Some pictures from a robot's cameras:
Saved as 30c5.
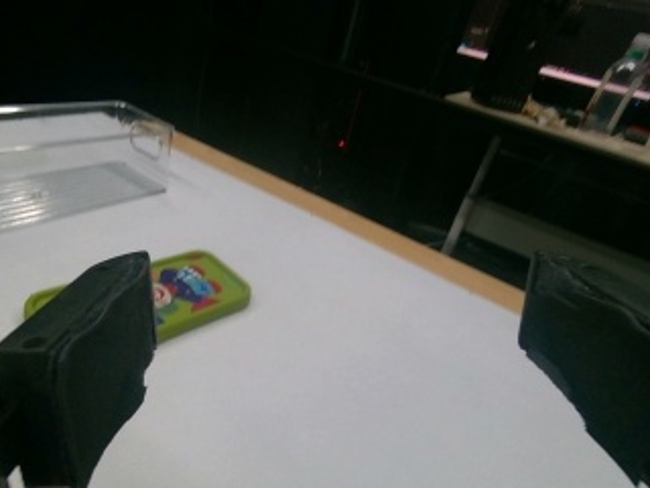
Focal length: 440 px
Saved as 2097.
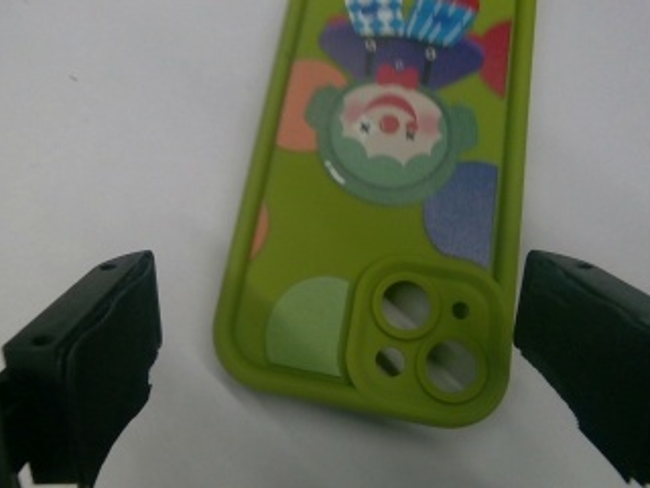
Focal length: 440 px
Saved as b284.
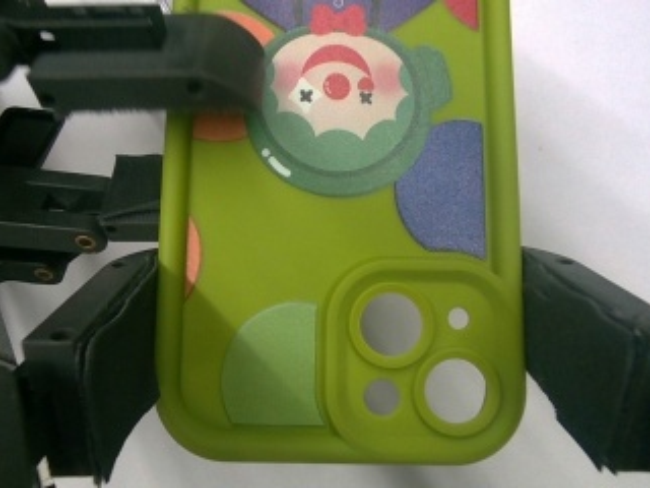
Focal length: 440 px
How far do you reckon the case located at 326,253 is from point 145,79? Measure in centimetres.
4.2 cm.
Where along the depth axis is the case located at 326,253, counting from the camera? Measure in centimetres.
8.4 cm.
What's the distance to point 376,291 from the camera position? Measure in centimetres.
8.2 cm.
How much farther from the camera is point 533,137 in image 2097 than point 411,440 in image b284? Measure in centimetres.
6.6 cm.
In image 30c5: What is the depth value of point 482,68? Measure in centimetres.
122.3 cm.
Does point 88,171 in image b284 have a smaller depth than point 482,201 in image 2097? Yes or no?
No.
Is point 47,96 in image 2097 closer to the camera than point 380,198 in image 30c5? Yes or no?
Yes.
